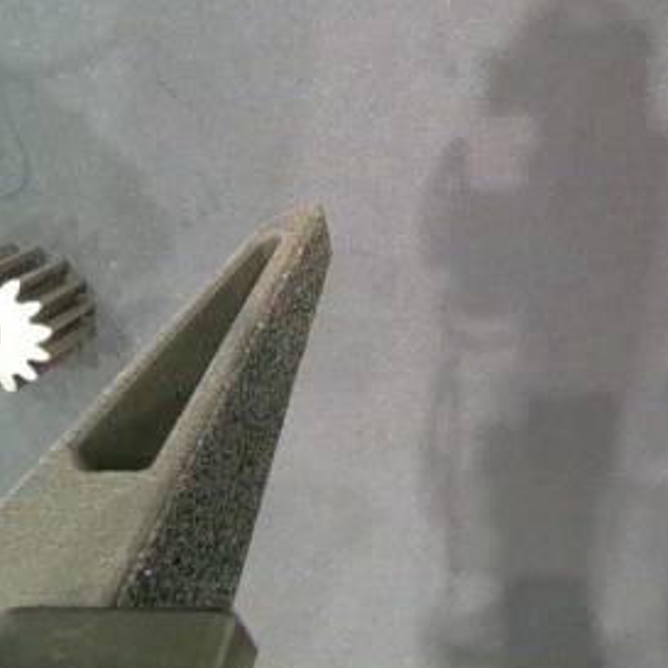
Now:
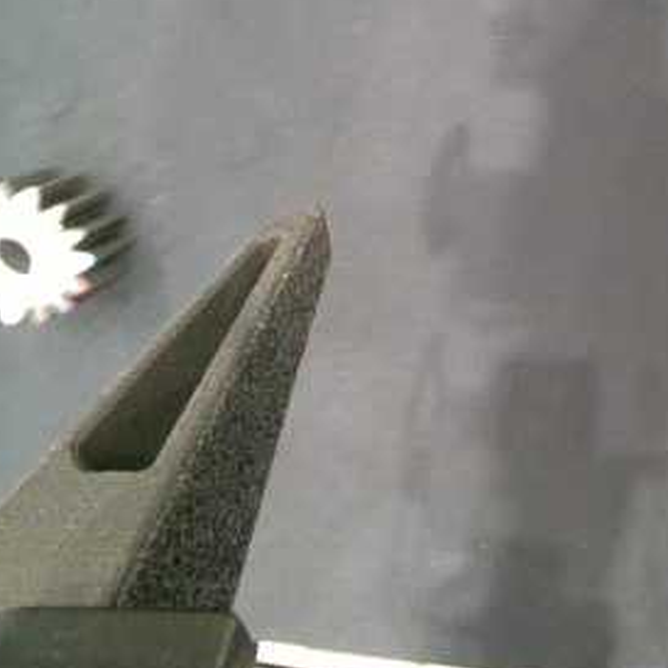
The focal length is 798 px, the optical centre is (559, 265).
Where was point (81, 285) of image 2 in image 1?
[47, 352]
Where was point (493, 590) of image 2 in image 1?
[476, 617]
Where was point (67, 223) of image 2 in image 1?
[24, 296]
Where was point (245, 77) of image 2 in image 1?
[187, 141]
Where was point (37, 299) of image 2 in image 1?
[5, 370]
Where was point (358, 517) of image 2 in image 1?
[337, 555]
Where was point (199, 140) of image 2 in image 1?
[149, 205]
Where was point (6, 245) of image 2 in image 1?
out of view
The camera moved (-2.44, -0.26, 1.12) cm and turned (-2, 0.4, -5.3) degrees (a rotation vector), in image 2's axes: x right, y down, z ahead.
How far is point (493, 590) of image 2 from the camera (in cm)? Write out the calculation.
Match in image 1: (476, 617)
Lens distortion: small
Without the rotation = (476, 617) rotated by (2, -0.4, 5.3) degrees = (441, 575)
Parallax in x = 441 - 493 = -52 px
Pixels from centre = 441 - 559 = -118 px
Depth = (focal length × move right - pixels from centre × move ahead) / parallax = (798 × (-2.44) - (-118) × 1.12) / (-52) = (-1947.12 - (-132.16)) / (-52) = -1814.96 / (-52) = 34.9 cm
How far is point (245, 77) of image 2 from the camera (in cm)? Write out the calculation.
Match in image 1: (187, 141)
Lens distortion: small
Without the rotation = (187, 141) rotated by (2, -0.4, 5.3) degrees = (192, 77)
Parallax in x = 192 - 245 = -53 px
Pixels from centre = 192 - 559 = -367 px
Depth = (focal length × move right - pixels from centre × move ahead) / parallax = (798 × (-2.44) - (-367) × 1.12) / (-53) = (-1947.12 - (-411.04)) / (-53) = -1536.08 / (-53) = 29.0 cm
